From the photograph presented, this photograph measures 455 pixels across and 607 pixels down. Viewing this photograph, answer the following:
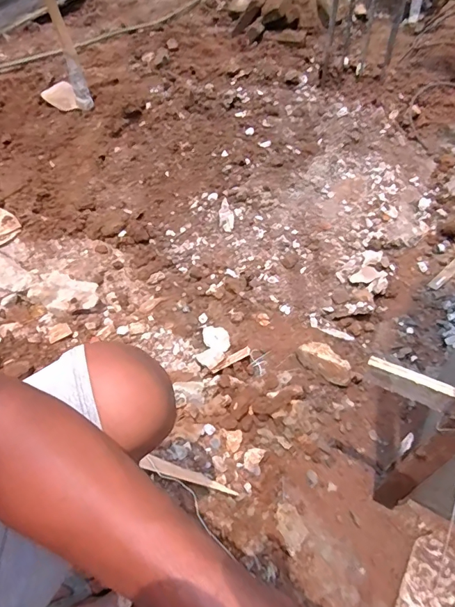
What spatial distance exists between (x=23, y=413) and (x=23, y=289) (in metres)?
0.89

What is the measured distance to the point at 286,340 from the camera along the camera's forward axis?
102.2cm

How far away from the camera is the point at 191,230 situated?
49.43 inches

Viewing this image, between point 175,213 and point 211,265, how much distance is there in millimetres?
240

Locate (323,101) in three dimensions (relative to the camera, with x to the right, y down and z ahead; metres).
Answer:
(0.348, -0.735, 1.562)

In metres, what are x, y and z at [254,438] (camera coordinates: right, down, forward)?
(0.052, 0.258, 0.819)

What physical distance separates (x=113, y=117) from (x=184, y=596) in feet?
5.29

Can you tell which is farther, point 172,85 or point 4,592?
point 172,85

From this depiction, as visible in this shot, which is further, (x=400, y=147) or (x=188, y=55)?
(x=188, y=55)

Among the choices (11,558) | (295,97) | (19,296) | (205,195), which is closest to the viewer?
(11,558)

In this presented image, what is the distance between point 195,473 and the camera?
70.0 centimetres

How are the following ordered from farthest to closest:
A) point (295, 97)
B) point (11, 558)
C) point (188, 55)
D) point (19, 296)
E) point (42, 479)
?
1. point (188, 55)
2. point (295, 97)
3. point (19, 296)
4. point (11, 558)
5. point (42, 479)

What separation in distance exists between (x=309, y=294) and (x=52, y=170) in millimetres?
951

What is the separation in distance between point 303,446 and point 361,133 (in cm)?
108.7

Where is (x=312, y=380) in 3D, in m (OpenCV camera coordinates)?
(0.187, 0.169, 0.943)

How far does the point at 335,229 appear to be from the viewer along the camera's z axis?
1.25 meters

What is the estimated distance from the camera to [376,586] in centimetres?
71.1

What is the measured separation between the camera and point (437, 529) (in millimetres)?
756

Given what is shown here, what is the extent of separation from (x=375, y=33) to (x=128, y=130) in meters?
1.58

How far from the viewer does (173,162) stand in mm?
1417

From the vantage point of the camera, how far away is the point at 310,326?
1055mm

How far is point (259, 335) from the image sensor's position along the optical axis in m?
1.04

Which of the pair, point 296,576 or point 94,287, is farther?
point 94,287
